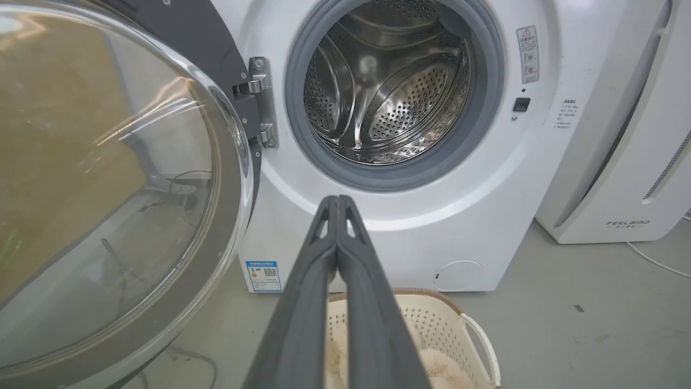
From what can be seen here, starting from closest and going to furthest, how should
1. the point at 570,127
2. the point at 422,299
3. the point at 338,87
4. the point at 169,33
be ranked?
the point at 169,33
the point at 570,127
the point at 422,299
the point at 338,87

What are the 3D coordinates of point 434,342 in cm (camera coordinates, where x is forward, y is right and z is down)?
(50.3, 18.0, 30.0)

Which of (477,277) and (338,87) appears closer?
(477,277)

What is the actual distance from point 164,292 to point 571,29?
622 mm

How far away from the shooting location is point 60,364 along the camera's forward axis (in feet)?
0.695

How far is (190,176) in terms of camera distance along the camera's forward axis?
0.281 m

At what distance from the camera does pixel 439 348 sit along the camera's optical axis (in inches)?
19.37

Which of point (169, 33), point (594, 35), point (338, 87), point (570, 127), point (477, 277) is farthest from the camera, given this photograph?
point (338, 87)

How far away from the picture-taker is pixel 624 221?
2.404 feet

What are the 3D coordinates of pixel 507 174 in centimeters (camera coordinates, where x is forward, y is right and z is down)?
(46.2, 29.5, -2.5)

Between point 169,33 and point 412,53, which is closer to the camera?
point 169,33

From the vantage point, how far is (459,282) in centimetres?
62.3

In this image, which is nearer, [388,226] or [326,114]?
[388,226]

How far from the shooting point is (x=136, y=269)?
0.275 meters

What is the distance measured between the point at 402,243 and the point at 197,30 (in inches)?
19.03

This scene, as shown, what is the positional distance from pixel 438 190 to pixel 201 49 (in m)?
0.430

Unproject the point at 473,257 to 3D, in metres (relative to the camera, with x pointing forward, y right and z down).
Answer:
(0.575, 0.290, 0.153)

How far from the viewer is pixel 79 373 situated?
20.9 centimetres

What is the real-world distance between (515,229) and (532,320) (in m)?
0.262

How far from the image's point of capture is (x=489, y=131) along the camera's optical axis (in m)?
0.441

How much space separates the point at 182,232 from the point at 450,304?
454mm

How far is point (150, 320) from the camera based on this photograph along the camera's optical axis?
0.273m

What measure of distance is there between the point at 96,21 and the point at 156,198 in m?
0.159
